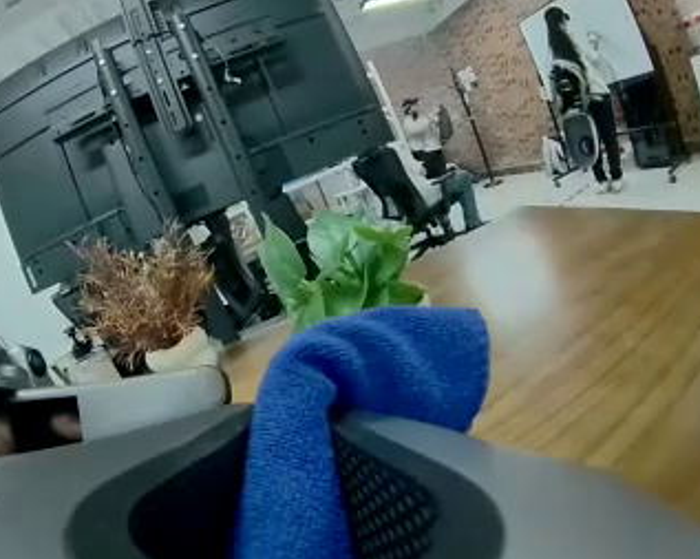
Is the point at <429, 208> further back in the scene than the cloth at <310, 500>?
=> yes
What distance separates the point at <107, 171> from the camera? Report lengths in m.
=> I'd estimate 0.721 m.
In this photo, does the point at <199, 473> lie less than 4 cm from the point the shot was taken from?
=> no
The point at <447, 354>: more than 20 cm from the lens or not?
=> no
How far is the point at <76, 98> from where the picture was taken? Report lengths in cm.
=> Close to 60.0 cm.
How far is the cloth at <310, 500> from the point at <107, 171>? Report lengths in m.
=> The distance is about 0.964 m.
